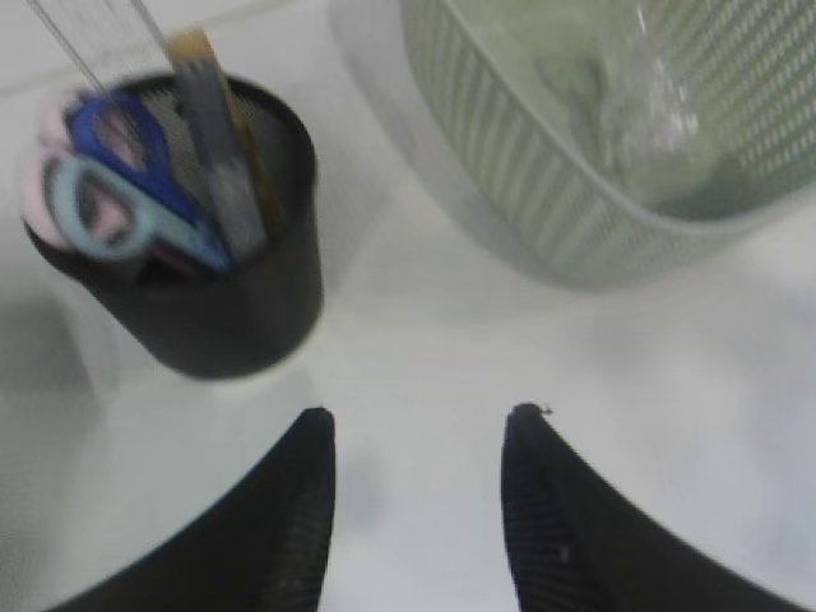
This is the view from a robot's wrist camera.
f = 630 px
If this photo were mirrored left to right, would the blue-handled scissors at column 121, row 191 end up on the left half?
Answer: No
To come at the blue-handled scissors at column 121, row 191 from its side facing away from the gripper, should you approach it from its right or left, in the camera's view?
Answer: Left
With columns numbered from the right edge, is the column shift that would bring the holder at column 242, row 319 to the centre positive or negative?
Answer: Negative
